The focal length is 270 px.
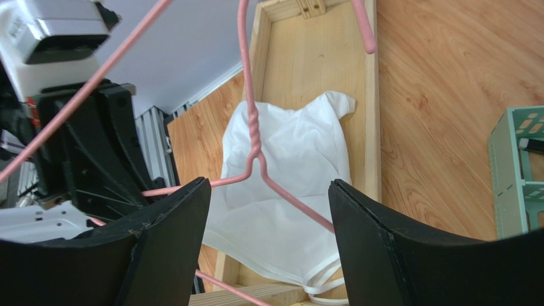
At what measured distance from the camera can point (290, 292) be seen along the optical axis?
327 mm

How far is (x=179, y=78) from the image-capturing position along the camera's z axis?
676 mm

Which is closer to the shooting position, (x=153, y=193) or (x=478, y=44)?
(x=153, y=193)

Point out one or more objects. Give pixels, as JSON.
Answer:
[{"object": "hanger", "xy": [252, 128]}]

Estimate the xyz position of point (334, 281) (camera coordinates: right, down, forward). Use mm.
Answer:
(93, 182, 381)

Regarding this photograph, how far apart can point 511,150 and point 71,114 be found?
0.393 m

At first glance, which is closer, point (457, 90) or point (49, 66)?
point (49, 66)

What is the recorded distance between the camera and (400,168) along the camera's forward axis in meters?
0.400

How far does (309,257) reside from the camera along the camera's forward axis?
1.298ft

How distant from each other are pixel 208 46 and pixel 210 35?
0.090 ft

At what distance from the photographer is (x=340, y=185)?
12.9cm

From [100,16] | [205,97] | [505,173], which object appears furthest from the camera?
[205,97]

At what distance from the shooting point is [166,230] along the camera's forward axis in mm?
92

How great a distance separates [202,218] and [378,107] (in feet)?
1.182

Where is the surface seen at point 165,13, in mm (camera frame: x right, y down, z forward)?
(-203, -275, 539)

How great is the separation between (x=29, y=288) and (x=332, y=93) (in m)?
0.443

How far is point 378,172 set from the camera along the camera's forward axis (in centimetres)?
37.5

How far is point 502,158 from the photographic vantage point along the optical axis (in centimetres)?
30.6
